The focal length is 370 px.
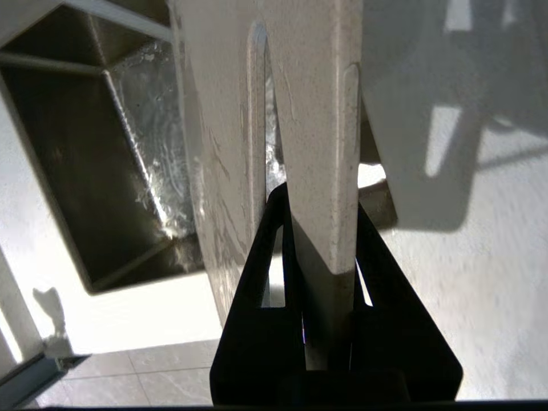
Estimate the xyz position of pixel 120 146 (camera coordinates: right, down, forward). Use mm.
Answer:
(-313, -120, 747)

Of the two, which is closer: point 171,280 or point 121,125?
point 171,280

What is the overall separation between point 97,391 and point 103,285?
1686 mm

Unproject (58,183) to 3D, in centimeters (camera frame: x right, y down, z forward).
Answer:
(-36.5, -3.7, 62.0)

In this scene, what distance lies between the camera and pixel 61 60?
2.179ft

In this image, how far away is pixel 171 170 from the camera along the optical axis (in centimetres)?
75.2

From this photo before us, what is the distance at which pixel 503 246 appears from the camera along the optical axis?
0.375 m

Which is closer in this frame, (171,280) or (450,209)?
(450,209)

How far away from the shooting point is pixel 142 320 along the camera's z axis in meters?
0.585

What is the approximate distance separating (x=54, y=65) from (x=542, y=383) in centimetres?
86.3

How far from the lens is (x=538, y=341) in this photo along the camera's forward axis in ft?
1.257

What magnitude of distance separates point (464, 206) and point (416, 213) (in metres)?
0.047

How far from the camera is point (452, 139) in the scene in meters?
0.371

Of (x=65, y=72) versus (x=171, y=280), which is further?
(x=65, y=72)

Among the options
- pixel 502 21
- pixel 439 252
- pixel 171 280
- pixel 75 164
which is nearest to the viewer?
pixel 502 21

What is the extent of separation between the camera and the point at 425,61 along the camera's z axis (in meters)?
0.365

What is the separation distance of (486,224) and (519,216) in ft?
0.098

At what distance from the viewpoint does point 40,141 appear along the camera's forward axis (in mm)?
613

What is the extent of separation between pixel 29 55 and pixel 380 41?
0.580 m

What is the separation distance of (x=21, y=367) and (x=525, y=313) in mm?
798

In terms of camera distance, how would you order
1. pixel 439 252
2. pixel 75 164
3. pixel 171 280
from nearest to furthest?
1. pixel 439 252
2. pixel 171 280
3. pixel 75 164

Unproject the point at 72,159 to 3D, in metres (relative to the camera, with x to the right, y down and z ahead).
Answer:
(-0.361, -0.082, 0.657)

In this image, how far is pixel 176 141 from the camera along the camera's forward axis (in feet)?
2.395
